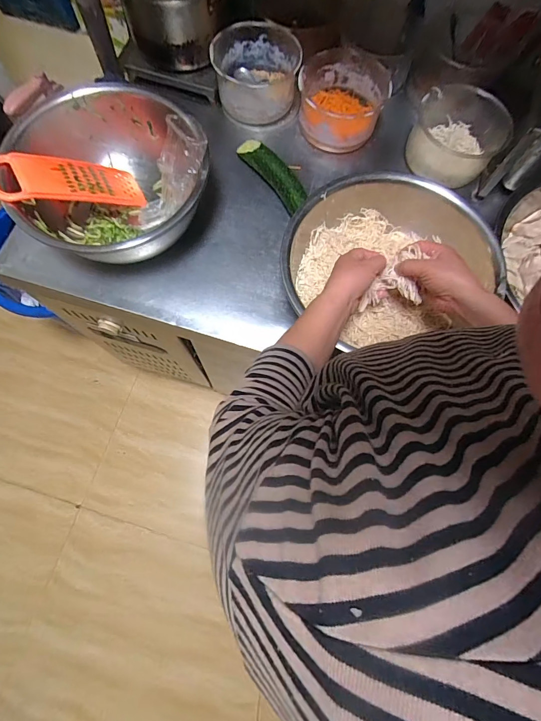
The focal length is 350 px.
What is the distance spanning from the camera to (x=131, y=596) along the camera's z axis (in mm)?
1194

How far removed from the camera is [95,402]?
1.354 meters

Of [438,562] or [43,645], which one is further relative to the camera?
[43,645]

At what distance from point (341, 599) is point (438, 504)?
0.168 feet

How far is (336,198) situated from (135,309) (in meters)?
0.398

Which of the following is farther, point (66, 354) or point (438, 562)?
point (66, 354)

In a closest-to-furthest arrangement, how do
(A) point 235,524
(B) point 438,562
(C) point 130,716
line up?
1. (B) point 438,562
2. (A) point 235,524
3. (C) point 130,716

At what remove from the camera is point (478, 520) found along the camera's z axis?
129 mm

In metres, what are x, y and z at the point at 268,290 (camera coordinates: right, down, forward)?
(-0.004, -0.129, 0.648)

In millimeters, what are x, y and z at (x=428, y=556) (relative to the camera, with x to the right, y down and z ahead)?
(54, 67, 120)

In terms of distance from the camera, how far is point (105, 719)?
108.7 centimetres

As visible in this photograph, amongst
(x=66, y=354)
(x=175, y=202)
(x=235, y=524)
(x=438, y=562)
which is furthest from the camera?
(x=66, y=354)

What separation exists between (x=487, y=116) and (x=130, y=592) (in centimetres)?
164.1

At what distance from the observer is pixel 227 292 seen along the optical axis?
25.34 inches

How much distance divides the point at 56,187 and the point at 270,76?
21.46 inches

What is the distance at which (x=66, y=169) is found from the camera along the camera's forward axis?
604mm

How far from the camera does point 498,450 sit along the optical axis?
147 millimetres

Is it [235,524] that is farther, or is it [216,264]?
[216,264]

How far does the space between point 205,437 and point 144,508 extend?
1.048 feet

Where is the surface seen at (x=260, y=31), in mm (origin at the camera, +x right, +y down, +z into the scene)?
(-21, -669, 713)

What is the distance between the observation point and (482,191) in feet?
2.270

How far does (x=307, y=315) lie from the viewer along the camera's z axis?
46.3 centimetres

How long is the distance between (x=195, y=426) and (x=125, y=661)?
78.0cm
